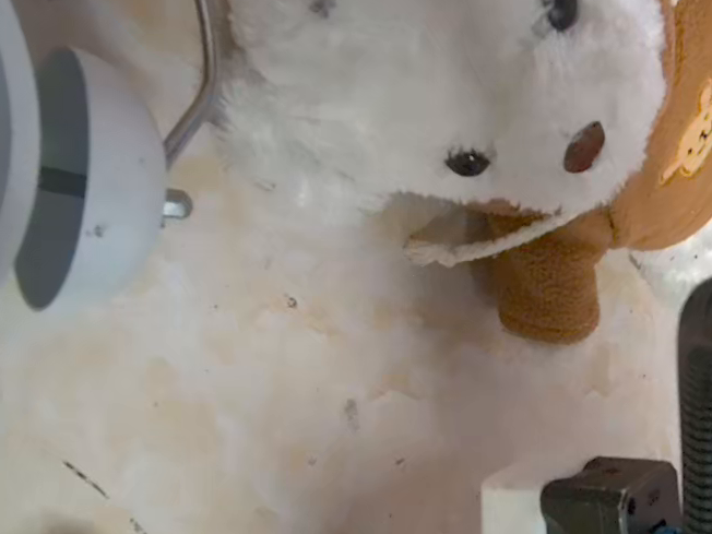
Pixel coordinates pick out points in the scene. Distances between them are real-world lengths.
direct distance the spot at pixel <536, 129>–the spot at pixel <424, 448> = 5.7 inches
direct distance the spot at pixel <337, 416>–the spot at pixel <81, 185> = 5.3 inches
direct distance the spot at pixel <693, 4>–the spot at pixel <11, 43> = 7.6 inches
